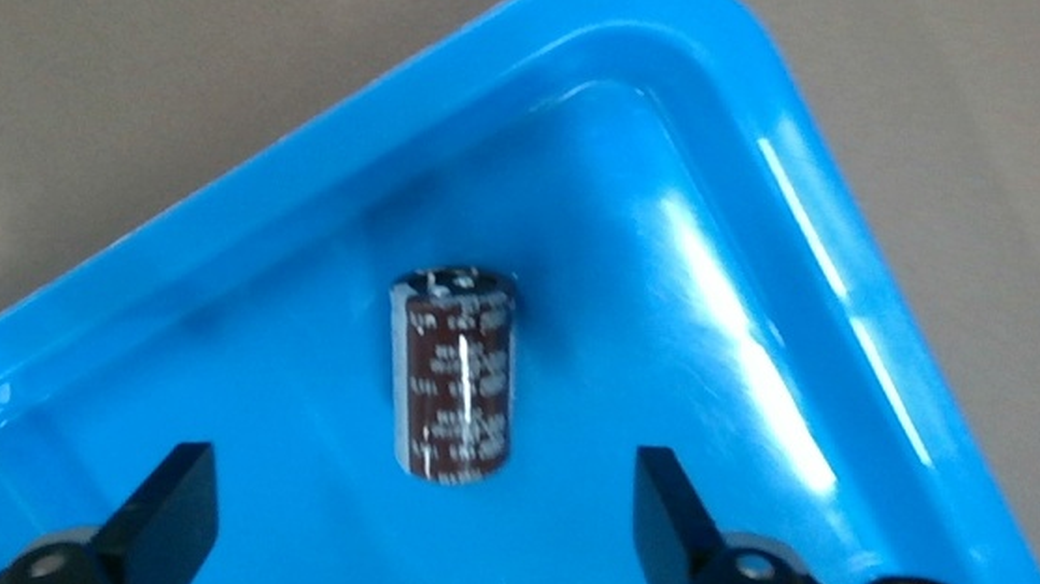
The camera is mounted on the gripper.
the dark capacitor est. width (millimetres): 27
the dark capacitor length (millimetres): 52
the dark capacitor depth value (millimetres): 165
